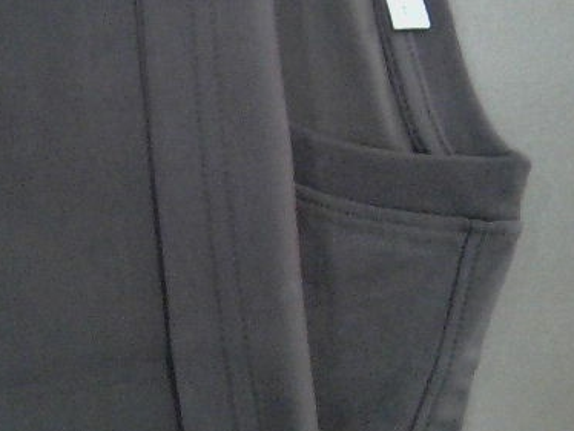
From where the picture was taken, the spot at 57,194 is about 19 centimeters away.
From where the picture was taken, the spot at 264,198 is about 20 centimeters away.
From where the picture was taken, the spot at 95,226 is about 19 centimeters away.
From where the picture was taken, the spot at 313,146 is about 20 centimeters away.
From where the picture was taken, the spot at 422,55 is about 21 centimeters away.
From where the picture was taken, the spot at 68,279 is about 19 centimeters away.
